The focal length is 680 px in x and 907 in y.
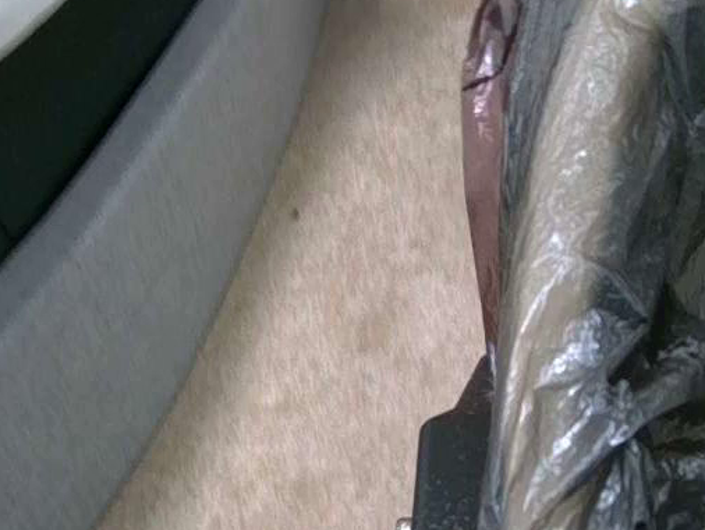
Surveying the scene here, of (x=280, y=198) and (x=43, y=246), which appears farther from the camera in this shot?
(x=280, y=198)

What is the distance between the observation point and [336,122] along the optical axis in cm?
96.7

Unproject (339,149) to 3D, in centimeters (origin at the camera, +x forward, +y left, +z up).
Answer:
(93.1, 1.3, 11.3)

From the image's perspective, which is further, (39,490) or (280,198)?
(280,198)

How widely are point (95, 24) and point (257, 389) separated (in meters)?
0.293

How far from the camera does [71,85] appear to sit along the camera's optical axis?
634mm

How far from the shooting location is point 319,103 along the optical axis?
3.269 ft

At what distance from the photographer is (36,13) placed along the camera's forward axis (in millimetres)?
500

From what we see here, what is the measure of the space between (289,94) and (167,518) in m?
0.474

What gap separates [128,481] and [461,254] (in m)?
0.383

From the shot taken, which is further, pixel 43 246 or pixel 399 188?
pixel 399 188

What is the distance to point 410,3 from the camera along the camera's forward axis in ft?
3.567

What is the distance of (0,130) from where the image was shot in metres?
0.566

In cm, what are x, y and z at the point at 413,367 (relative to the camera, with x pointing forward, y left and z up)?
(69.3, -6.4, -7.8)

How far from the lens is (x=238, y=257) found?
2.795 ft

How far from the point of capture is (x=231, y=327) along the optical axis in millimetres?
797

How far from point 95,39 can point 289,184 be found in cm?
30.8

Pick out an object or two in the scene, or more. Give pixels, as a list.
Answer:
- black bag liner (617, 296)
